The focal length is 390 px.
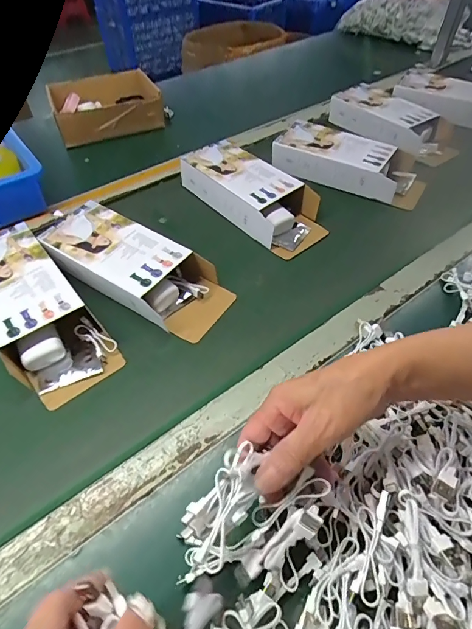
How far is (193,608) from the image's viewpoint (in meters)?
0.265

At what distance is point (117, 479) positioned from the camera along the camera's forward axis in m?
0.360

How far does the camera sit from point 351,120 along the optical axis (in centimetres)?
75.6

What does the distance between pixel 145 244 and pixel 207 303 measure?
0.361 feet

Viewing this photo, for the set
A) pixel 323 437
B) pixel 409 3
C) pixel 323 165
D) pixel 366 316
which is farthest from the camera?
pixel 409 3

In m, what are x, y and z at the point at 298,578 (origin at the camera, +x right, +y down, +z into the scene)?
(0.048, 0.203, 0.297)

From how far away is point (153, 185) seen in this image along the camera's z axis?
2.198 ft

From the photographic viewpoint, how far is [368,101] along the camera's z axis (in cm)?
75.8

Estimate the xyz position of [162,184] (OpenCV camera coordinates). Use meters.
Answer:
(-0.129, -0.228, 0.674)

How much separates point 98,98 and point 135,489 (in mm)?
869

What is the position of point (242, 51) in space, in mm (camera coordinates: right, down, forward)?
(34, -1404, 2055)

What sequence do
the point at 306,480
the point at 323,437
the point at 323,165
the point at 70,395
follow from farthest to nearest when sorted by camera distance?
the point at 323,165, the point at 70,395, the point at 306,480, the point at 323,437

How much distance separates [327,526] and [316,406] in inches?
5.16

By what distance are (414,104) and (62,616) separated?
0.889 m

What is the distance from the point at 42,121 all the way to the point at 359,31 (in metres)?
0.996

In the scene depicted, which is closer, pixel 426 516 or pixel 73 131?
pixel 426 516

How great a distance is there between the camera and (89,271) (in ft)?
1.546

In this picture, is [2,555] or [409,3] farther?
[409,3]

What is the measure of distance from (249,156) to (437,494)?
1.715 feet

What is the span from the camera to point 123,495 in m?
0.352

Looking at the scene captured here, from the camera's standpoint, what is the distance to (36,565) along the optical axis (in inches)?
12.49

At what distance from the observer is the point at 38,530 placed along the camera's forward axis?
33.2 centimetres

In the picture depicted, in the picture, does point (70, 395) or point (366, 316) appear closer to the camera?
point (70, 395)
